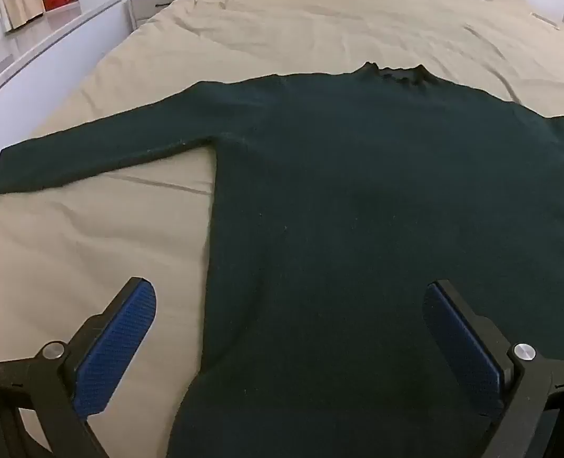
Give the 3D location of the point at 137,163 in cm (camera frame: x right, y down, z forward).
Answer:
(-16.4, -7.0, 34.0)

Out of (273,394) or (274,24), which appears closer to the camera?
(273,394)

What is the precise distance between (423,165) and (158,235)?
10.99 inches

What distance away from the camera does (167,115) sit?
38.3cm

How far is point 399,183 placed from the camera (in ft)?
1.01

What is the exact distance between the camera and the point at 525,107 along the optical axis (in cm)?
40.6

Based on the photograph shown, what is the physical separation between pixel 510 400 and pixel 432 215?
257 millimetres

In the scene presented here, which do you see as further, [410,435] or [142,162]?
[142,162]

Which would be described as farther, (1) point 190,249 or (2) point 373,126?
(2) point 373,126

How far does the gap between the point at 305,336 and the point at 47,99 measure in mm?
1570

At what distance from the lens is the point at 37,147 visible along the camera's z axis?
370 mm

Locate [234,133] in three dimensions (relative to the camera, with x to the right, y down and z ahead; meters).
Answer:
(-0.054, -0.106, 0.353)

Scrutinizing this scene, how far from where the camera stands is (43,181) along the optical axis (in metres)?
0.33

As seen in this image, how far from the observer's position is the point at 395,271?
0.25 m

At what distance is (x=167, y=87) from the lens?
1.496ft

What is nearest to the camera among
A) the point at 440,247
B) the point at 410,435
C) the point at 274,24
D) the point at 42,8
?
the point at 410,435

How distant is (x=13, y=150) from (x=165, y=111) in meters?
0.28

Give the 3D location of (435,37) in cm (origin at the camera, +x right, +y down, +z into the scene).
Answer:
(36.7, -44.6, 61.5)

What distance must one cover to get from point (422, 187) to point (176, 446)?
12.17 inches

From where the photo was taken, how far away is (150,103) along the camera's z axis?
16.17 inches

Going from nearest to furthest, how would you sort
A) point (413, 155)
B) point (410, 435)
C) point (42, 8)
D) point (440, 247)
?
point (410, 435) → point (440, 247) → point (413, 155) → point (42, 8)

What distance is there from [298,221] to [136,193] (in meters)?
0.17

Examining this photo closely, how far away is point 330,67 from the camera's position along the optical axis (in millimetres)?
493
